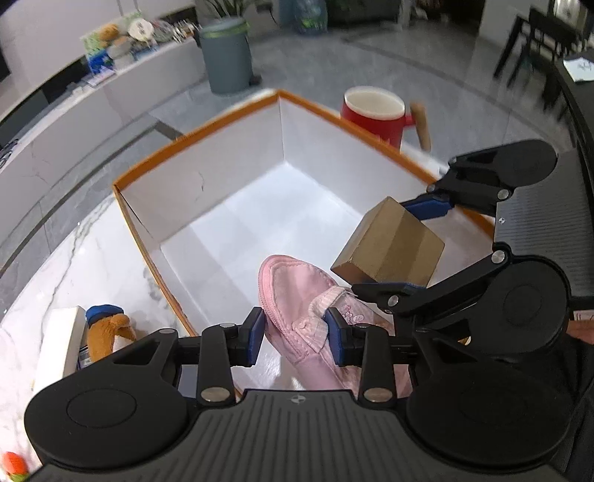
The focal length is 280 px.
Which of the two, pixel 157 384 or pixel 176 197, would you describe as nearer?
pixel 157 384

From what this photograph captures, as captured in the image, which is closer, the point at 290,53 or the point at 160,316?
the point at 160,316

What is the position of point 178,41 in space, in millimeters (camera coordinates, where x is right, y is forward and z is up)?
(-669, 1133, 1163)

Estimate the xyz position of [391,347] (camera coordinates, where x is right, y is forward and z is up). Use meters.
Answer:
(0.033, 0.089, -0.035)

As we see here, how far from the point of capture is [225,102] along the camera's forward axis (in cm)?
120.8

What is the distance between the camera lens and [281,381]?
21.0 centimetres

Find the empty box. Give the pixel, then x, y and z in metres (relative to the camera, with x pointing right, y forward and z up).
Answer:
(229, 207), at (-0.077, 0.312, 0.046)

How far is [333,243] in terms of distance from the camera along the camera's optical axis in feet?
0.931

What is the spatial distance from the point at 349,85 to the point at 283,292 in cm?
145.9

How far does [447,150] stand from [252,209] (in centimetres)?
98.9

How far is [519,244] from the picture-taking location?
7.5cm

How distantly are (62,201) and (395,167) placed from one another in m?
1.376

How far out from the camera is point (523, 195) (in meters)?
0.083

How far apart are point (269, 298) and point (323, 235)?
16.6 centimetres

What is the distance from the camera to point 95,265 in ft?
0.905

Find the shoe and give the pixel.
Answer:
[297,297]

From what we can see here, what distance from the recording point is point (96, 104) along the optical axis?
3.179 ft

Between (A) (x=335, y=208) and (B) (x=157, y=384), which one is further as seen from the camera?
(A) (x=335, y=208)

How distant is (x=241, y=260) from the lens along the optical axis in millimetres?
274
